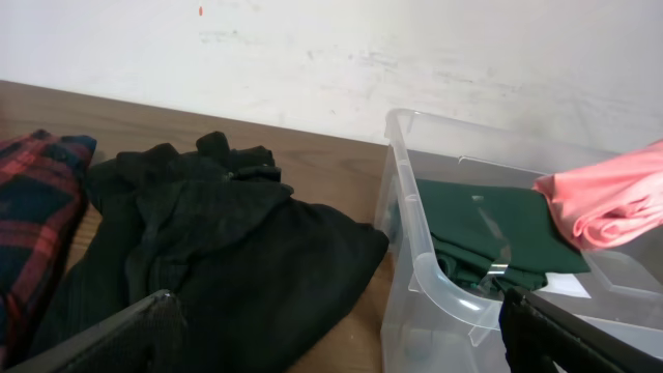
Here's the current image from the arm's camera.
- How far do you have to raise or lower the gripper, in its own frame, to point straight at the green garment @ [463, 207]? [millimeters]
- down 99 millimeters
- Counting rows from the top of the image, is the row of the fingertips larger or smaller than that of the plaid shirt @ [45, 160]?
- larger
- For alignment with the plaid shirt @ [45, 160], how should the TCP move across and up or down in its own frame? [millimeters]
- left 278 millimeters, down 45 millimeters
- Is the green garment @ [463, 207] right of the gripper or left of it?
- right
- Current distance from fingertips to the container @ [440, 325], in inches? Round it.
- 4 inches
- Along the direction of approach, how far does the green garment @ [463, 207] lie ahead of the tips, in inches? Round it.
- 9 inches
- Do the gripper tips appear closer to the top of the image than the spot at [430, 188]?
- no
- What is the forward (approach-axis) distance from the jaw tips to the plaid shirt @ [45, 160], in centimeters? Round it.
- 23 centimeters
